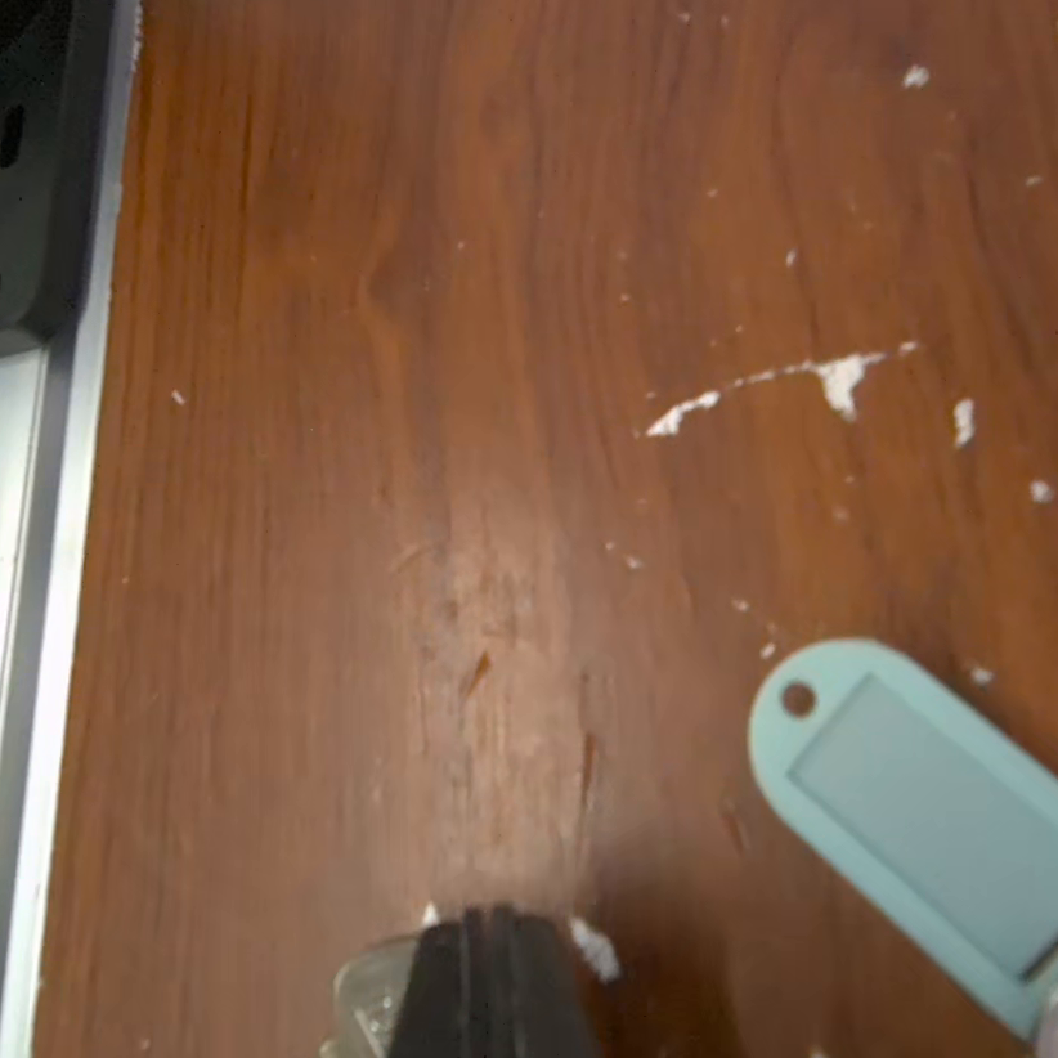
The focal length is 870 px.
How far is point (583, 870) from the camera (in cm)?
11.2
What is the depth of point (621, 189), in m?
0.136
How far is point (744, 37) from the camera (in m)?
0.134
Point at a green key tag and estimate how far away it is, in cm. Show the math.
Location: (998, 866)
Opposite edges: (903, 929), (1040, 768)
Size in the image = sqrt((1040 - 903)^2 + (929 - 768)^2) = 211 px
Real size: about 2.3 cm
Distance from the camera = focal length * real size / size in the image = 870 * 2.3 / 211 = 9.5 cm
